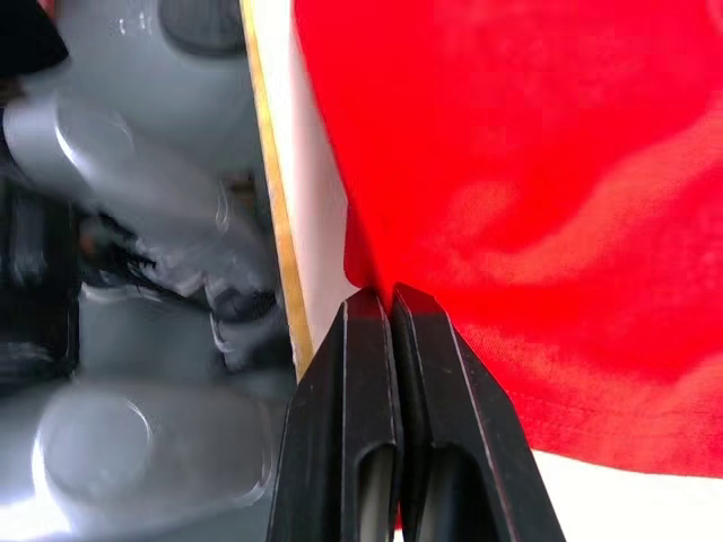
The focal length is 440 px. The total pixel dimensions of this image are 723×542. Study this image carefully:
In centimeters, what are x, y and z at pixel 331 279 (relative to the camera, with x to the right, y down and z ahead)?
(-1.0, 0.4, 14.1)

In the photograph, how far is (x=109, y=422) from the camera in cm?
27.4

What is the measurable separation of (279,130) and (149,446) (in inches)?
8.75

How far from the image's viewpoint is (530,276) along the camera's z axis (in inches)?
4.91

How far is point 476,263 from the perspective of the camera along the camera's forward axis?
0.408 ft

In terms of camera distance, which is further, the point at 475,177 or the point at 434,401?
the point at 475,177

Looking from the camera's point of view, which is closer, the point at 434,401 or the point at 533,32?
the point at 434,401

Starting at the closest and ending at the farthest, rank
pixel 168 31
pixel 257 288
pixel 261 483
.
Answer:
pixel 261 483
pixel 257 288
pixel 168 31

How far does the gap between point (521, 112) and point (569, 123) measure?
0.018 meters

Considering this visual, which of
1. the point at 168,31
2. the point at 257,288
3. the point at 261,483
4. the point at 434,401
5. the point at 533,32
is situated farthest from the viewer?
the point at 168,31

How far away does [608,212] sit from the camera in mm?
140

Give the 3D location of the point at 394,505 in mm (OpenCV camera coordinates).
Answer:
(4, 33, 61)

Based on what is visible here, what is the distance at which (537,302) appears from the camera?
0.121 meters

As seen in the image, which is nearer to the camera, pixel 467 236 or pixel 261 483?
pixel 467 236

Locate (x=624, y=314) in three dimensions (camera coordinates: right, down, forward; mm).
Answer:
(74, 13, 125)

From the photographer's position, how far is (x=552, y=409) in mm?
109

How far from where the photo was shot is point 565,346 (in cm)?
11.6

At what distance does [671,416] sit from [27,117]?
463 mm

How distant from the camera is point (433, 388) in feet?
0.205

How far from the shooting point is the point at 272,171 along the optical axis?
0.520 feet

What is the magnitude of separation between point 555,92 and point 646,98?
0.118 feet

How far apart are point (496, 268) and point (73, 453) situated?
10.56 inches
